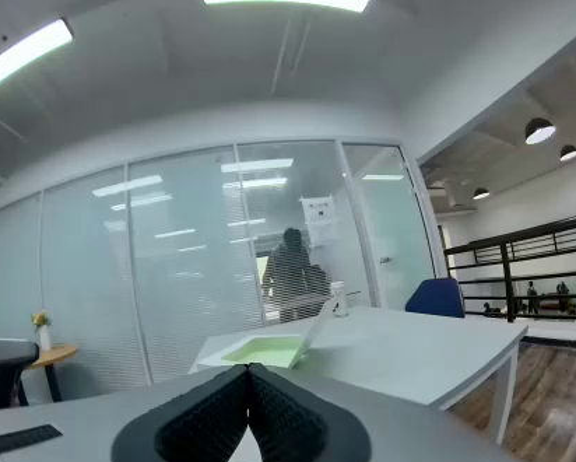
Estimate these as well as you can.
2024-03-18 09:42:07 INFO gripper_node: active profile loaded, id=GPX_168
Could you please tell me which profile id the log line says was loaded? The log line says that profile GPX_168 was loaded.
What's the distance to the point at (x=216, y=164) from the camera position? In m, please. 1.82 m
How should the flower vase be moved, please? Keep it upright and grip gently.
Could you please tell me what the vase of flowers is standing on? The vase of flowers is standing on a small round wooden table.
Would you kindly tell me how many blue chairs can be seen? There is one blue chair in view.
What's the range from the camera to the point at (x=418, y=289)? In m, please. 1.36 m
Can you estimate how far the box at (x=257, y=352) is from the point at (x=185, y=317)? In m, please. 1.06 m
